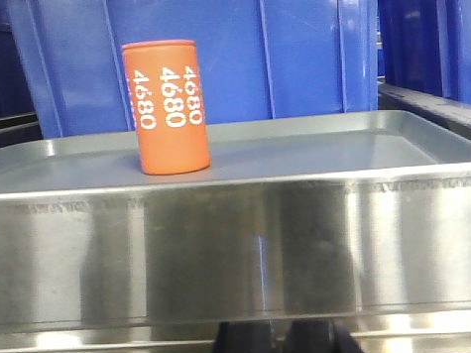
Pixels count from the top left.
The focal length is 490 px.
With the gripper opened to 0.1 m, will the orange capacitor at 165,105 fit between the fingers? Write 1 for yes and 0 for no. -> 1
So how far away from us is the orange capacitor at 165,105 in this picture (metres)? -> 0.311
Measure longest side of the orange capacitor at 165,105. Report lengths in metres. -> 0.083
